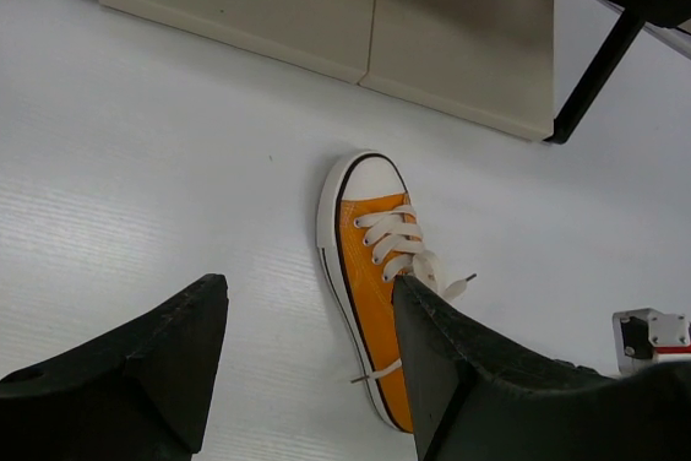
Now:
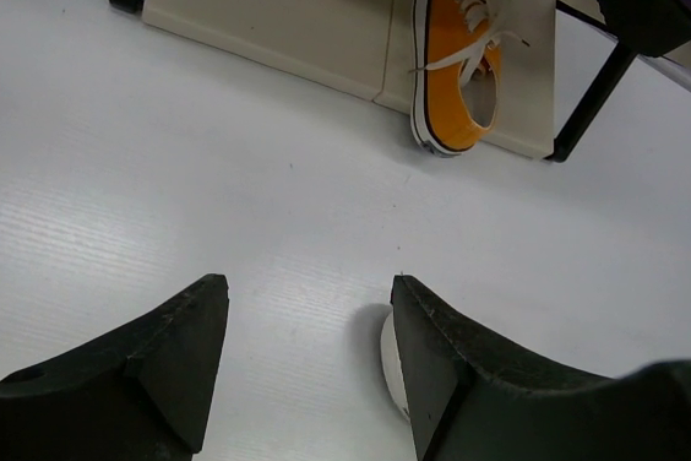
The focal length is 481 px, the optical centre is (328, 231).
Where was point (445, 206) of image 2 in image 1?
[438, 195]
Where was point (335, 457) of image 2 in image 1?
out of view
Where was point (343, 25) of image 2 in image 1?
[323, 1]
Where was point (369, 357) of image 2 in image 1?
[359, 359]
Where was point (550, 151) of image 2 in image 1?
[550, 132]
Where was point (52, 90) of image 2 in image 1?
[0, 82]
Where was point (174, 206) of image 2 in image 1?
[142, 206]
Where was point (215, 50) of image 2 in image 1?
[182, 33]
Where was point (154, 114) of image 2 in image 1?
[117, 106]
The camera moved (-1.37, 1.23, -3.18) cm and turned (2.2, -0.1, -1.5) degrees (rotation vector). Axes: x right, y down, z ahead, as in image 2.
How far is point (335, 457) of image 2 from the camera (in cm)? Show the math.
Same point in image 1: out of view, so can't triangulate
Depth by eye ≈ 42.8 cm
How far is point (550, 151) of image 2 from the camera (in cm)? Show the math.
Same point in image 1: (550, 132)
Lens distortion: small
With the camera's turn undone = (550, 132) rotated by (-2.2, 0.1, 1.5) degrees = (552, 157)
Shift in y = 157 − 151 = 6 px, too small to triangulate
Depth by eye ≈ 55.3 cm
